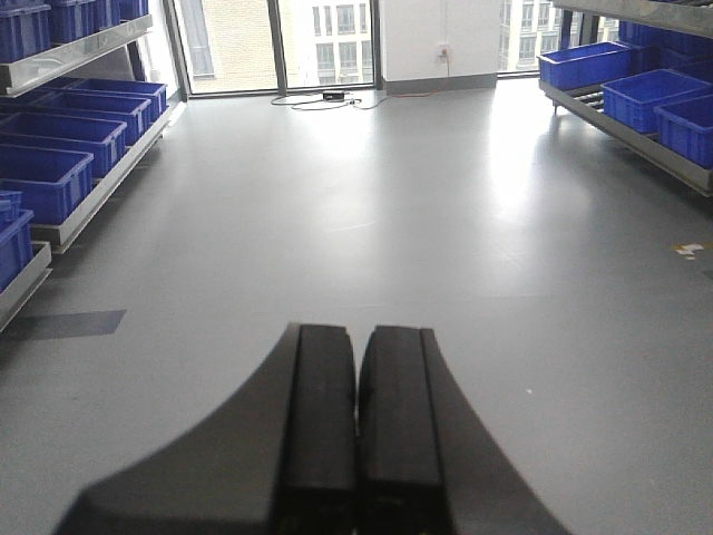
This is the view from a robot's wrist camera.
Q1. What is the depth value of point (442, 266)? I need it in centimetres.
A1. About 191.7 cm

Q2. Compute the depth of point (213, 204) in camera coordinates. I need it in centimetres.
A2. About 251.2 cm

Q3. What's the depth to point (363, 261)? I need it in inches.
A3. About 78.3 in

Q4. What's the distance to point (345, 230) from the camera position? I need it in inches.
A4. About 87.3 in

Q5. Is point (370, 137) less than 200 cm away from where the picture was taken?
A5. No

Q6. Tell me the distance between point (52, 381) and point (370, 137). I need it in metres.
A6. About 2.210 m

